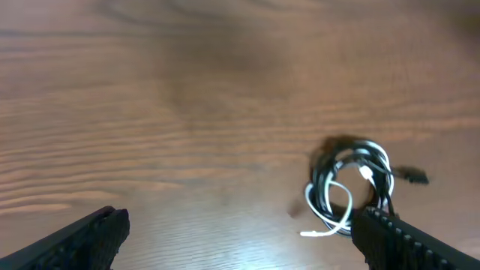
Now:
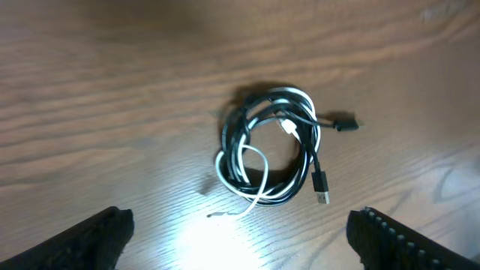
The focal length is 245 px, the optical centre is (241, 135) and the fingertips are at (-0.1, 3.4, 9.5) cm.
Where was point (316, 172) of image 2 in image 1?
[390, 213]
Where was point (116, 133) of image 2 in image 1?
[238, 158]
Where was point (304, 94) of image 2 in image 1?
[380, 149]
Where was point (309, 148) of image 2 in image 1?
[383, 191]
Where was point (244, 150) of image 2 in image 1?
[330, 186]
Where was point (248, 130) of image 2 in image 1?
[336, 170]
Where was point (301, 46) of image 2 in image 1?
[378, 111]
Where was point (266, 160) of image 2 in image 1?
[351, 196]
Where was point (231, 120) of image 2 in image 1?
[321, 161]
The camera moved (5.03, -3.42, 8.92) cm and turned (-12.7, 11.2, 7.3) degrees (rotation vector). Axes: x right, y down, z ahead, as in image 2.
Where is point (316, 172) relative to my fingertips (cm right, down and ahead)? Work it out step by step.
Match in image 1: (390, 213)
Lens distortion: small
With the camera's turn undone = (390, 213) rotated by (12.7, -11.2, -7.3) degrees = (331, 138)
Disparity in y = 138 − 172 = -34 px
Pixels from centre = 138 − 135 = 3 px
Depth = (focal length × move down − pixels from centre × move ahead) ÷ disparity = (245 × (-3.42) − 3 × 8.92) ÷ (-34) = (-837.9 − 26.76) ÷ (-34) = -864.66 ÷ (-34) = 25.4 cm
Right of the camera = (x − centre x) × depth ÷ focal length = (316 − 241) × 25.4 ÷ 245 = 7.8 cm
Down from the camera = (y − centre y) × depth ÷ focal length = (172 − 135) × 25.4 ÷ 245 = 3.8 cm
Offset = (right, down, depth) − fingertips = (7.8, 3.8, 25.4) − (-0.1, 3.4, 9.5) = (7.9, 0.4, 15.9) cm
Between the fingers? no
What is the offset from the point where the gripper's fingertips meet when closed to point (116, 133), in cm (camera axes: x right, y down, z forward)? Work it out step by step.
Match in image 1: (238, 158)
Lens distortion: small
With the camera's turn undone = (238, 158) rotated by (12.7, -11.2, -7.3) degrees = (189, 107)
Disparity in x = 189 − 116 = 73 px
Pixels from centre = 189 − 241 = -52 px
Depth = (focal length × move right − pixels from centre × move ahead) ÷ disparity = (245 × 5.03 − (-52) × 8.92) ÷ 73 = (1232.35 − (-463.84)) ÷ 73 = 1696.19 ÷ 73 = 23.2 cm
Right of the camera ≈ -12.0 cm
Down from the camera ≈ -0.1 cm
Offset = (right, down, depth) − fingertips = (-12.0, -0.1, 23.2) − (-0.1, 3.4, 9.5) = (-11.9, -3.5, 13.7) cm
Between the fingers? no
